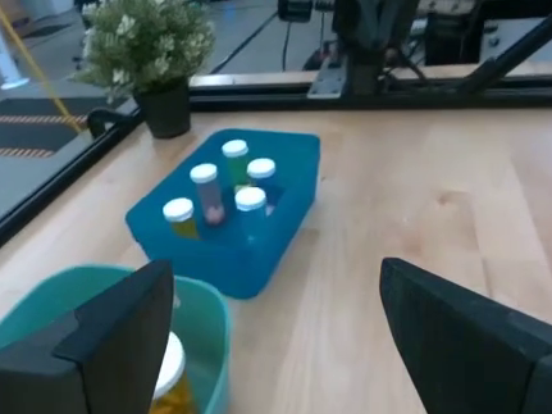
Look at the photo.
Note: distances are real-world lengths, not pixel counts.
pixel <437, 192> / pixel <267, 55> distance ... 306.8 cm.
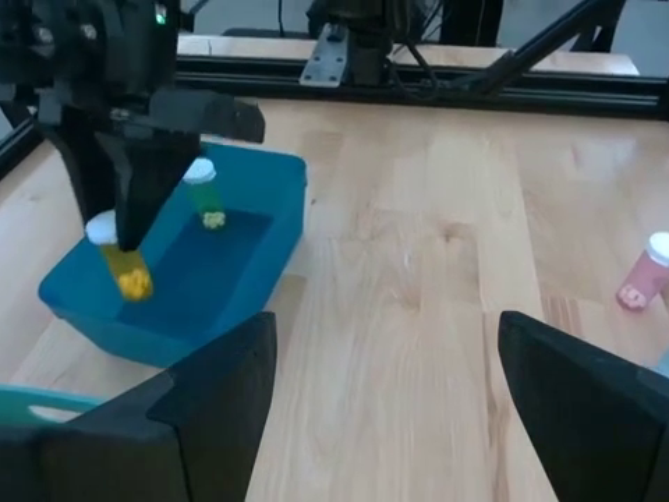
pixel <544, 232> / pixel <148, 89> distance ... 33.2 cm.
